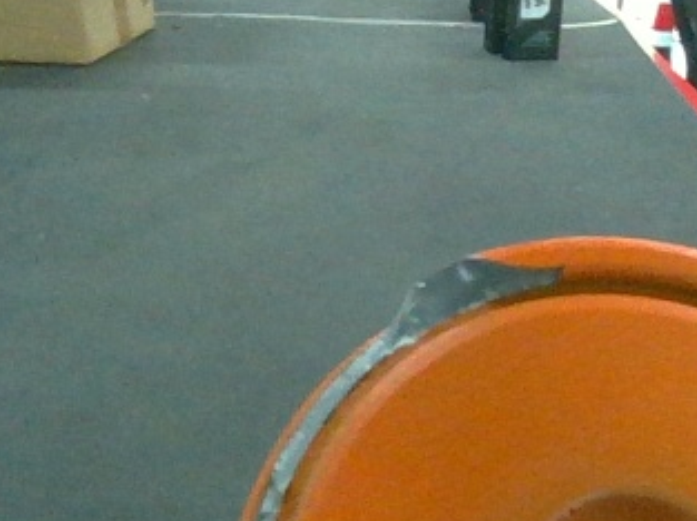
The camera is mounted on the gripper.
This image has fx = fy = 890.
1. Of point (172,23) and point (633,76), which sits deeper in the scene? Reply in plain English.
Point (172,23) is more distant.
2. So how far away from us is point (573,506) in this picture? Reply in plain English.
Looks like 2.7 inches.
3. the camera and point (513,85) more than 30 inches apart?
yes
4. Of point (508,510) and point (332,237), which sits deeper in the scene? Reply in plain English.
Point (332,237) is more distant.
